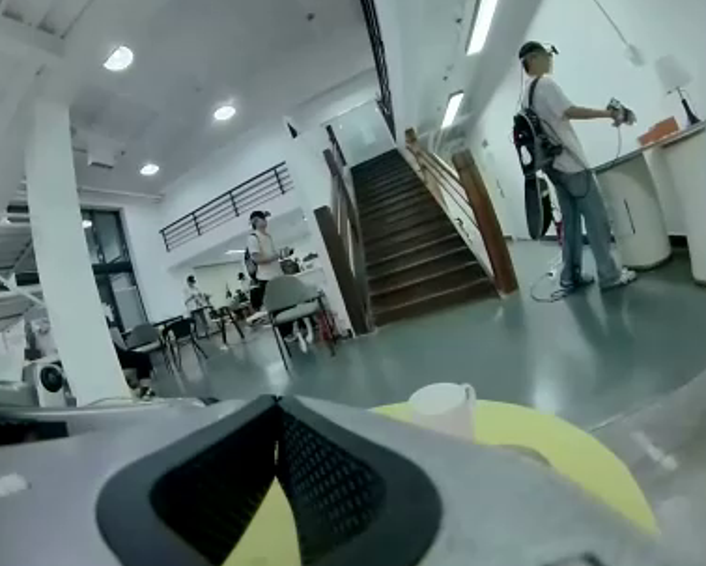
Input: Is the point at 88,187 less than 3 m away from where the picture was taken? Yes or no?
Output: no
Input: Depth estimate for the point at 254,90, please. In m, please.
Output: 5.34 m or so.
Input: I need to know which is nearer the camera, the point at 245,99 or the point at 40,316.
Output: The point at 40,316, by the look of it.
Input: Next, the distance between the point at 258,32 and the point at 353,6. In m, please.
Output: Roughly 1.97 m in a straight line.
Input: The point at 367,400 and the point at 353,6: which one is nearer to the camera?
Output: That's the point at 367,400.
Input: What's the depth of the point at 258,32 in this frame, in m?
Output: It's 3.92 m away.
